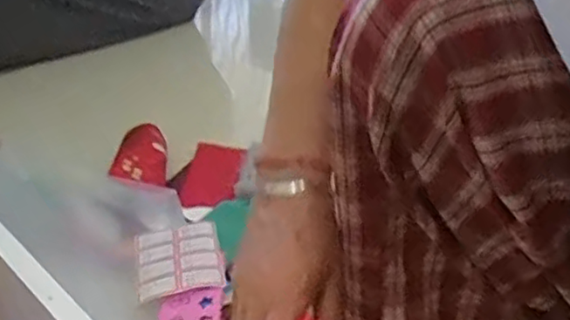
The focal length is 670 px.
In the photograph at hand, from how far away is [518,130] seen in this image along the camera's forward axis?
320 millimetres

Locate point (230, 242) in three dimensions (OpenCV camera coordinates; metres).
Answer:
(-0.059, 0.088, 0.709)

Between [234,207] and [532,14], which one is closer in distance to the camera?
[532,14]

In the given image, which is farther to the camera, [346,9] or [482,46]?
[346,9]

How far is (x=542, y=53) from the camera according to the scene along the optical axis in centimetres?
31.2

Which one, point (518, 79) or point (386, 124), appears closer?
point (518, 79)

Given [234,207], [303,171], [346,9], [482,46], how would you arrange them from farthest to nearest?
1. [234,207]
2. [303,171]
3. [346,9]
4. [482,46]

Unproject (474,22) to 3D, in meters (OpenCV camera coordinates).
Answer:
(0.085, -0.062, 0.306)

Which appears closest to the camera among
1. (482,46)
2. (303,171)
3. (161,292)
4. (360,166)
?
(482,46)

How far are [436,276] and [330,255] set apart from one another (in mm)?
93

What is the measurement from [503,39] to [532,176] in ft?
0.226

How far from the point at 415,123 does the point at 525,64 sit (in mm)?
58

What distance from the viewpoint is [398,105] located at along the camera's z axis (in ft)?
1.114

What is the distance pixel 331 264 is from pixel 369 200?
5.0 centimetres

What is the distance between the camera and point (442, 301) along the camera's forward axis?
1.624ft

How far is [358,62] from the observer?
1.124ft

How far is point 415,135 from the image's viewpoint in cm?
34.8

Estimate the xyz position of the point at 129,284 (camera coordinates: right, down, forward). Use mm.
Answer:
(-165, 133, 701)

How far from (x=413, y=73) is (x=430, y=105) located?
1.8 cm

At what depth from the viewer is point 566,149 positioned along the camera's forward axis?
32.8 cm

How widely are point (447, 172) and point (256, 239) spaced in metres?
0.149

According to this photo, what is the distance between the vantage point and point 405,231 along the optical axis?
0.446 meters

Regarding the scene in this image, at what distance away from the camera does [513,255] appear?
38.7 cm
